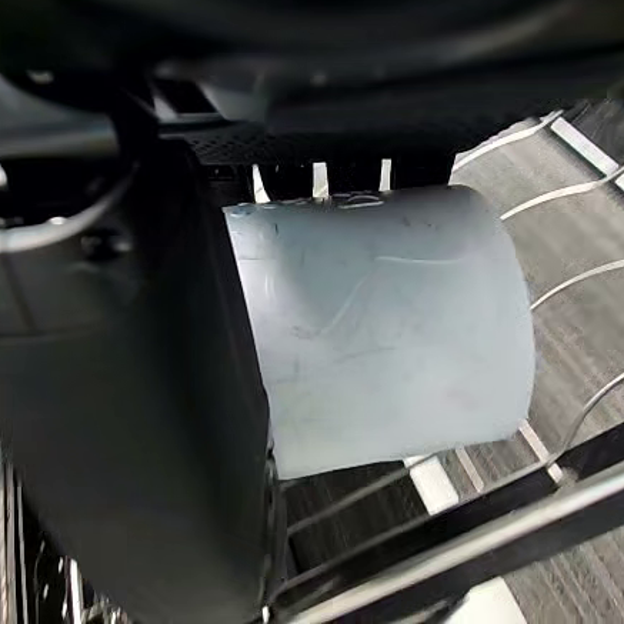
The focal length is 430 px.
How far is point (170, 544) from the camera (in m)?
0.060
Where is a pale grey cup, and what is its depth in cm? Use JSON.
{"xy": [383, 324], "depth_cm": 8.7}
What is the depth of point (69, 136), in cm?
4.7
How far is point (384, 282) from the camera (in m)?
0.087
